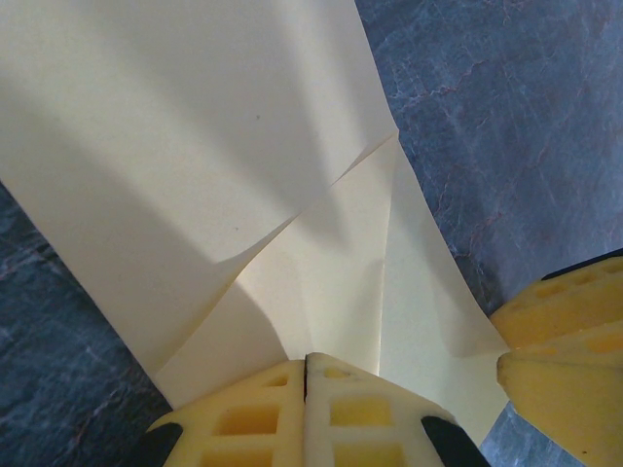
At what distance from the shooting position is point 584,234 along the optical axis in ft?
0.696

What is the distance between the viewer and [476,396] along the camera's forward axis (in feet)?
0.461

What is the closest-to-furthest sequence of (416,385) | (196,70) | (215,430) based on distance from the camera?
1. (215,430)
2. (196,70)
3. (416,385)

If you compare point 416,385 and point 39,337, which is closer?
point 39,337

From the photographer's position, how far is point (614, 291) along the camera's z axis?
0.127 m

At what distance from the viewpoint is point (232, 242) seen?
0.283ft

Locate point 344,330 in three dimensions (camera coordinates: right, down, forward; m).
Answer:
(0.010, 0.026, 0.105)

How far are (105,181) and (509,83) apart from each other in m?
0.173

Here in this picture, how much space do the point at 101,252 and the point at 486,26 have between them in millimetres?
173

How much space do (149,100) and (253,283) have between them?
0.147 feet

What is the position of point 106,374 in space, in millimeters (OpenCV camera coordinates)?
(-37, 26, 71)

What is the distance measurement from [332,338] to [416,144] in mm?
71

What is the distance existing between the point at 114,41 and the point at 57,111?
1.8 cm

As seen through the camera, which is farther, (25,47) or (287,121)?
(287,121)

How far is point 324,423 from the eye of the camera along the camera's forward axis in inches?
2.38

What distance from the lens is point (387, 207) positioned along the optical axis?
11.8 centimetres

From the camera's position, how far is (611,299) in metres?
0.128

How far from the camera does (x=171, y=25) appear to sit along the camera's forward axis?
0.262 ft

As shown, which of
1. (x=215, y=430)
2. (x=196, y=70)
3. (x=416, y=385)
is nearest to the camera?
(x=215, y=430)

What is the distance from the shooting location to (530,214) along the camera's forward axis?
17.4 cm

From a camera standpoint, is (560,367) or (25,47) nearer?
(25,47)

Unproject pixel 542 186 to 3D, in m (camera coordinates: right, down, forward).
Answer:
(0.114, -0.023, 0.184)

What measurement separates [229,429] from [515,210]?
152mm
